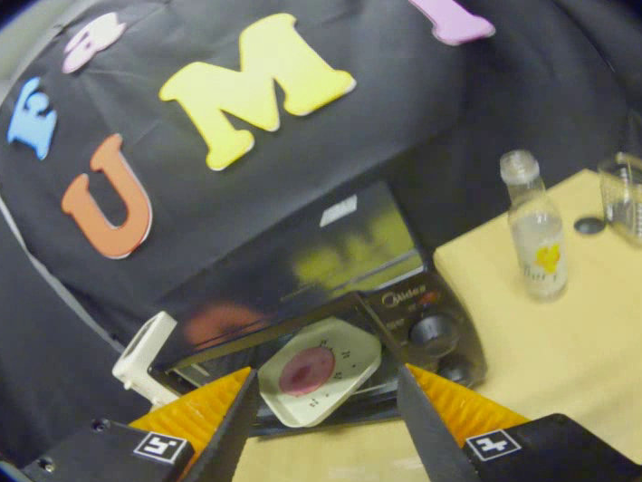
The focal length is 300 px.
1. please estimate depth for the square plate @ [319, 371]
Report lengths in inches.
Close to 11.9 inches.
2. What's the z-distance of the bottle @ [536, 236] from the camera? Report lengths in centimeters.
I'd estimate 23.7 centimeters.
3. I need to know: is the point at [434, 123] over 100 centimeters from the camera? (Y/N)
N
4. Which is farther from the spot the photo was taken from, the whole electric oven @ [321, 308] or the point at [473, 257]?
The point at [473, 257] is deeper.
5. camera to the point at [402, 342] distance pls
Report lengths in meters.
About 0.196 meters.
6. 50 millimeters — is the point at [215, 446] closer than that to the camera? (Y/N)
N
